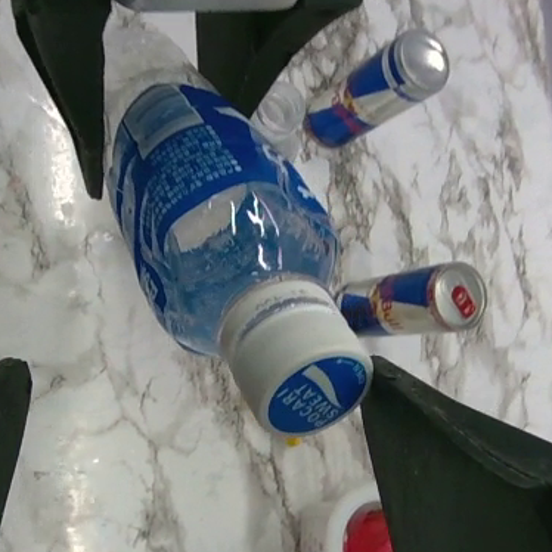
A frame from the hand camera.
Looking down the gripper's axis, the fingertips are behind the bottle at pixel (232, 242) by 0.7 inches.
Measured sideways from the fingers, the position of the bottle at pixel (232, 242) is 0.4 inches to the right.
The lateral move that lines the hand up with the white fruit basket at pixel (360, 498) is 4.3 inches to the right.
Relative to the jaws, the side-to-side position of the marble is 1.8 inches to the left.
The remaining forward travel before the fingers are even with the white fruit basket is 2.8 inches.
